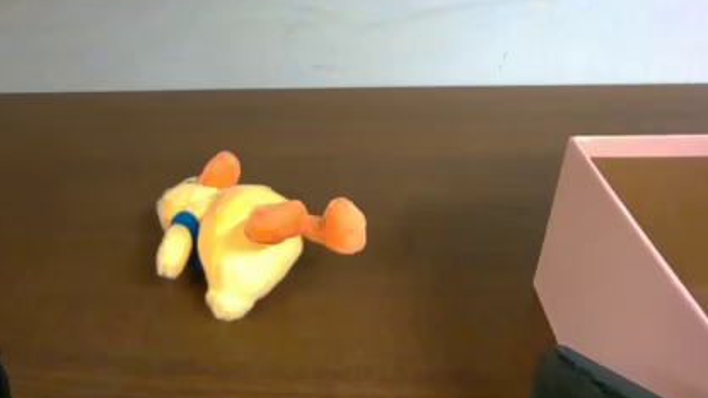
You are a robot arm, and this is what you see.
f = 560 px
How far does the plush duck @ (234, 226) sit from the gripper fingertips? The fingertips are 22.5 cm from the plush duck @ (234, 226).
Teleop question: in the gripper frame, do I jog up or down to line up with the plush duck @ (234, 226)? In the gripper frame, the vertical direction toward the plush duck @ (234, 226) is down.
